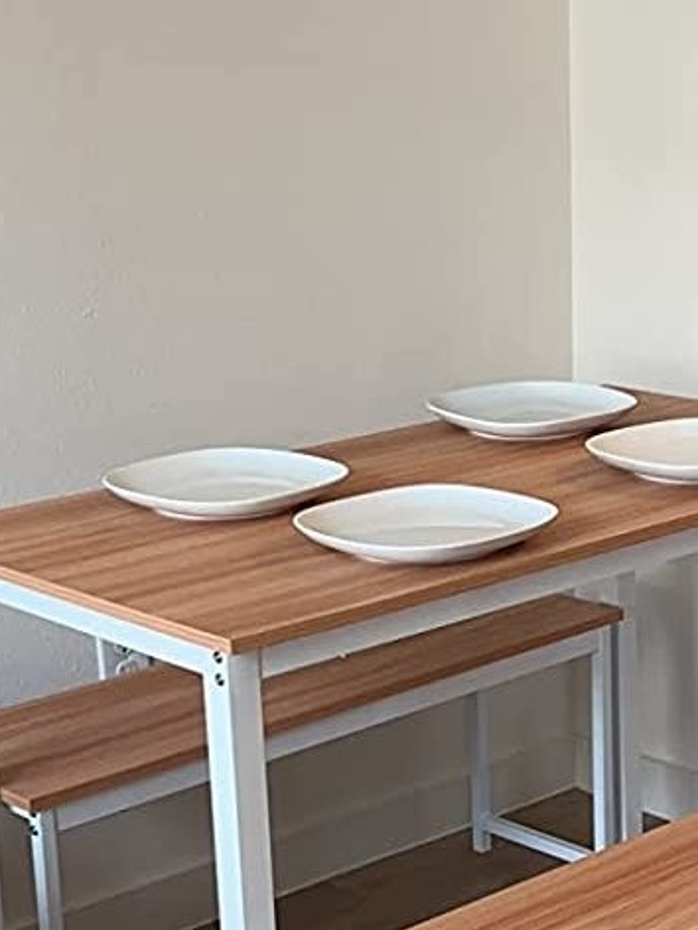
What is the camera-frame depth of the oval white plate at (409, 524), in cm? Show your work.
Opposite edges: (293, 521), (556, 521)
Actual size across the line of sight ≈ 28.7 cm
Size in the image = 556 − 293 = 263 px
Focal length ≈ 2230 px
Distance from the camera = focal length × actual size ÷ size in the image = 2230 × 28.7 ÷ 263 = 243.3 cm
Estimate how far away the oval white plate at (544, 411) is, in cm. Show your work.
Opposite edges: (430, 414), (636, 402)
Actual size across the line of sight ≈ 27.0 cm
Size in the image = √((636 − 430)² + (414 − 402)²) = 206 px
Distance from the camera = focal length × actual size ÷ size in the image = 2230 × 27.0 ÷ 206 = 292.3 cm
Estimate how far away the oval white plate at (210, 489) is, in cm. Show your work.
Opposite edges: (102, 480), (345, 480)
Actual size across the line of sight ≈ 28.3 cm
Size in the image = 345 − 102 = 243 px
Distance from the camera = focal length × actual size ÷ size in the image = 2230 × 28.3 ÷ 243 = 259.7 cm
